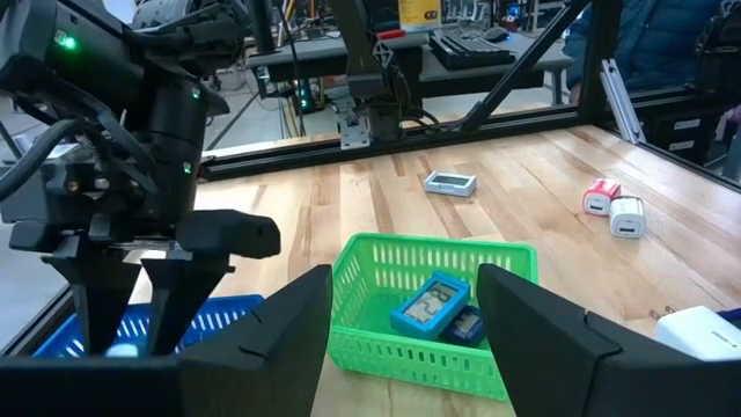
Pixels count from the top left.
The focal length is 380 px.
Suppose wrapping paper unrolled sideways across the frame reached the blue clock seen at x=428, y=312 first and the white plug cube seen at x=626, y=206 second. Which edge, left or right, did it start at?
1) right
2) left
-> 2) left
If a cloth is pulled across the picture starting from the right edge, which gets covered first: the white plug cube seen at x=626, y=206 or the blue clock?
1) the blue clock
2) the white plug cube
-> 2) the white plug cube
